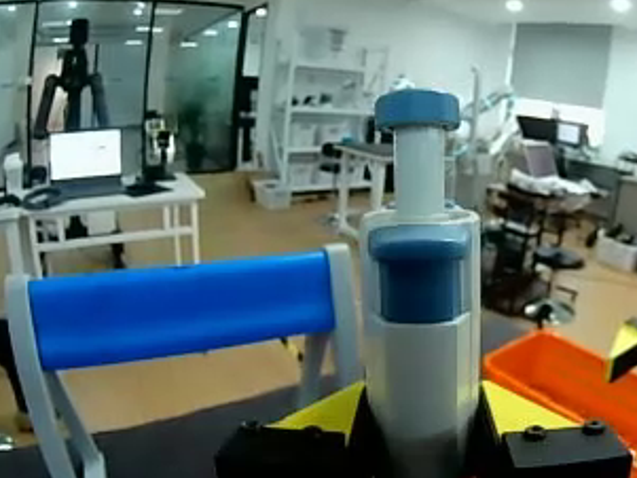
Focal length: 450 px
**Question:** In this picture, how far from the camera is the spot at pixel <621, 320>?
**Answer:** Looks like 2.3 m.

**Question:** Is the spot at pixel <331, 32> nearer to the point the photo was taken from than the spot at pixel <117, 415>? (yes/no)
**Answer:** No.

**Question:** Measure the spot at pixel <286, 405> to the spot at pixel <464, 292>, straight line.
**Answer:** Estimated: 0.6 m.

**Question:** What's the range from the camera to the spot at pixel <274, 244>?
**Answer:** 3.5 m, roughly.

